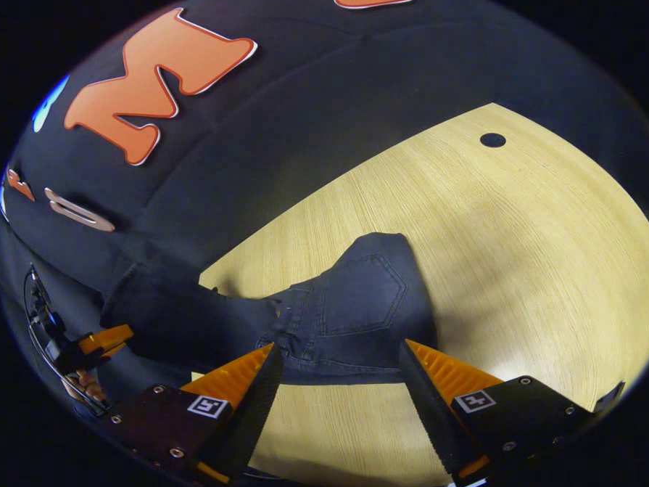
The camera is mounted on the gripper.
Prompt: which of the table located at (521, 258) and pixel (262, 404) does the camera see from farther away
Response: table located at (521, 258)

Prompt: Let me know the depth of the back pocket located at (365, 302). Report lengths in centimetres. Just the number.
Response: 27.8

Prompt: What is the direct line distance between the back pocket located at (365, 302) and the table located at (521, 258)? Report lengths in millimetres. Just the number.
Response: 217

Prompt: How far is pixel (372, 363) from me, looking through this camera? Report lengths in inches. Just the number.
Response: 9.3

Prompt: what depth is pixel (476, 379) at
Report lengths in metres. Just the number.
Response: 0.075

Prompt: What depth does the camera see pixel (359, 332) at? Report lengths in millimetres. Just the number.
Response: 263

